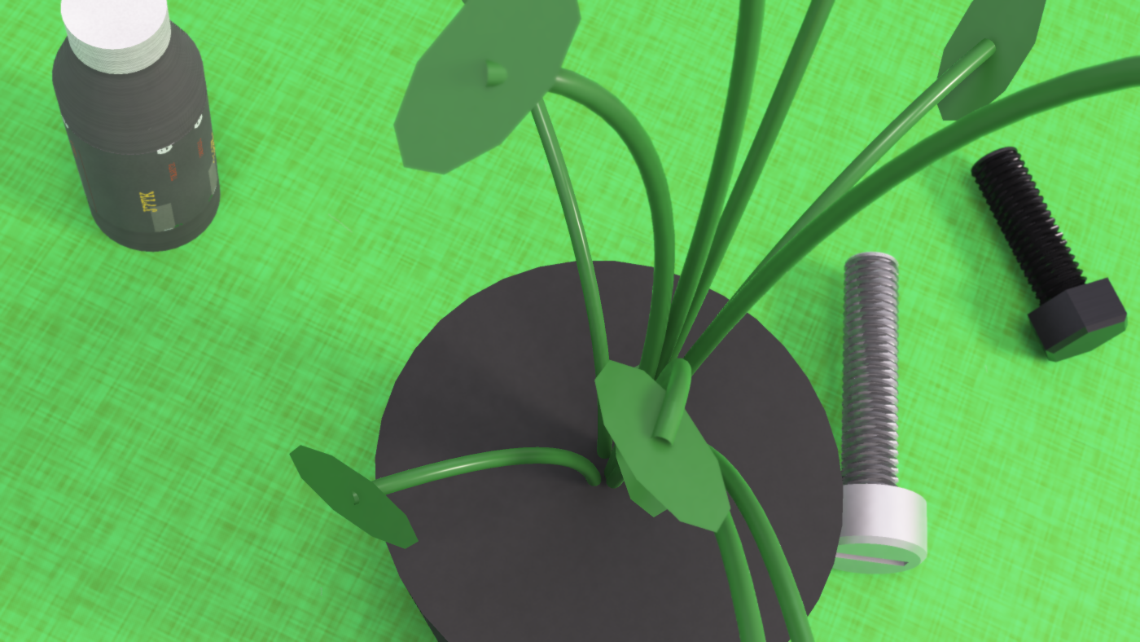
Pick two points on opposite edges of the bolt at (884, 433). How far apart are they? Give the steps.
Physical size ≈ 11.4 cm
Opposite edges: (879, 574), (891, 256)
Size in pixels = √((891 − 879)² + (574 − 256)²) = 318 px
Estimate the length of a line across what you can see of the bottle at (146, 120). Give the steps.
Physical size ≈ 4.4 cm
Opposite edges: (66, 131), (209, 112)
Size in pixels = √((209 − 66)² + (131 − 112)²) = 144 px
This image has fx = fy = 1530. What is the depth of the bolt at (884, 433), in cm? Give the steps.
Distance from the camera = focal length × physical size / size in pixels = 1530 × 11.4 / 318 = 54.8 cm
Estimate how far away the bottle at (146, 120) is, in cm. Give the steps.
Distance from the camera = focal length × physical size / size in pixels = 1530 × 4.4 / 144 = 46.8 cm
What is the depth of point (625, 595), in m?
0.396
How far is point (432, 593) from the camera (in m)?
0.390
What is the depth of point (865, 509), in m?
0.499
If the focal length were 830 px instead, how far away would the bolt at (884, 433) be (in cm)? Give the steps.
Distance from the camera = focal length × physical size / size in pixels = 830 × 11.4 / 318 = 29.8 cm
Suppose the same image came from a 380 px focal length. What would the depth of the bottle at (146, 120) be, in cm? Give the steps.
Distance from the camera = focal length × physical size / size in pixels = 380 × 4.4 / 144 = 11.6 cm
